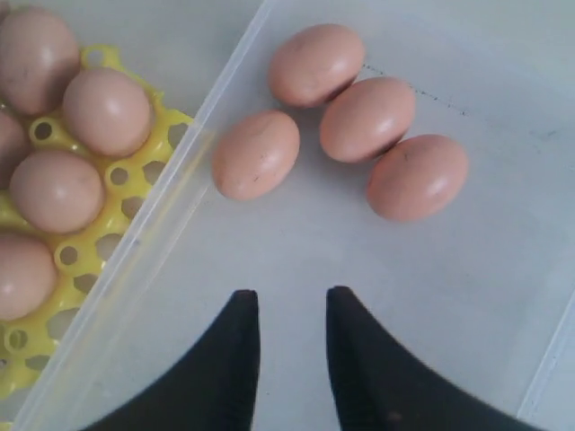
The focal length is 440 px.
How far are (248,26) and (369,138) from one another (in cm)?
12.1

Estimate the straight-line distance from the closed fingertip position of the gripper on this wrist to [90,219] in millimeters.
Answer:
152

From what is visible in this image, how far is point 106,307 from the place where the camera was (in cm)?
26.6

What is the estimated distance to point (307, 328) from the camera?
26.5 centimetres

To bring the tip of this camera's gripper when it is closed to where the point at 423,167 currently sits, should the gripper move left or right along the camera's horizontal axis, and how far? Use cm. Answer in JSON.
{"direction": "right", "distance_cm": 7.0}

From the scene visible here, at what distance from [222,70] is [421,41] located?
0.130 meters

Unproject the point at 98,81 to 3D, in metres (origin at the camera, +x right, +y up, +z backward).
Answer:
(-0.091, 0.057, -0.217)

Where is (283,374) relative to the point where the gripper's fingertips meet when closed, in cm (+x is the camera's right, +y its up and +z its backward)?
(-0.3, -7.1, -14.2)

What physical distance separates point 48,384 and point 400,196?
22.8 cm

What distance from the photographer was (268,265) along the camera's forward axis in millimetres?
271

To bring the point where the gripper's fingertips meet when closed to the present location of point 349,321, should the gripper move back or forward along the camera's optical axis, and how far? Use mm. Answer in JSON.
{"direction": "back", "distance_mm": 25}

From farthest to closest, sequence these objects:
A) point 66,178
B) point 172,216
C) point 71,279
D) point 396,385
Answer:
point 172,216 > point 71,279 > point 66,178 > point 396,385

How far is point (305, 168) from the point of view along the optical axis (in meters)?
0.279

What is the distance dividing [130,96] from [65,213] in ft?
0.214

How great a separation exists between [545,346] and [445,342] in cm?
5.7

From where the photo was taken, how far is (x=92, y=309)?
256 mm

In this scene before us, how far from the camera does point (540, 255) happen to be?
26.5 cm

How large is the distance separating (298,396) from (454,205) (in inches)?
5.79

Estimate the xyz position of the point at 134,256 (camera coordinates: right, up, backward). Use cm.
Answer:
(-9.2, -3.5, -26.9)

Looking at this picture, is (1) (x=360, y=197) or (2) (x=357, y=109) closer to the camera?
(2) (x=357, y=109)

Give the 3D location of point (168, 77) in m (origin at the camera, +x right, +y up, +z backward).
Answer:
(-0.077, 0.079, -0.291)

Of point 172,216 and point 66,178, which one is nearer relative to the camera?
point 66,178

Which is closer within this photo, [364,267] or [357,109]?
[357,109]

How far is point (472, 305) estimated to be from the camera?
0.263 m

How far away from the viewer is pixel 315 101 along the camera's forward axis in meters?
0.253

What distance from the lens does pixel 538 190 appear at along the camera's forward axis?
0.888 ft

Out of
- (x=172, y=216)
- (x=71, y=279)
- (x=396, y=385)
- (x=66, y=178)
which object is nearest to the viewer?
(x=396, y=385)
